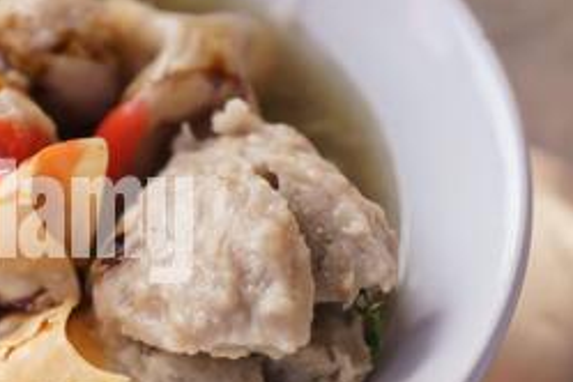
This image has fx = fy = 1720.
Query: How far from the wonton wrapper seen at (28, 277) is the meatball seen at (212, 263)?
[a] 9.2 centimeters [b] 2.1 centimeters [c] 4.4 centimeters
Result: c
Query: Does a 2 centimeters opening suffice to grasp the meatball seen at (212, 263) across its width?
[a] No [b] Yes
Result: a
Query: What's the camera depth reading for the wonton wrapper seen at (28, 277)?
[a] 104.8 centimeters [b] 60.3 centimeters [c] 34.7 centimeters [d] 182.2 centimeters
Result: c
